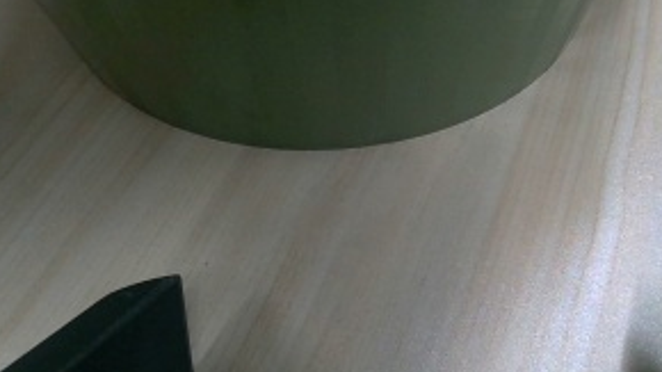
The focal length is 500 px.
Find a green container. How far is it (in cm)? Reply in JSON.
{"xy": [279, 67], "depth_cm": 10.0}
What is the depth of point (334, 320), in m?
0.103
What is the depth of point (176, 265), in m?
0.109
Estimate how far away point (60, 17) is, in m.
0.112
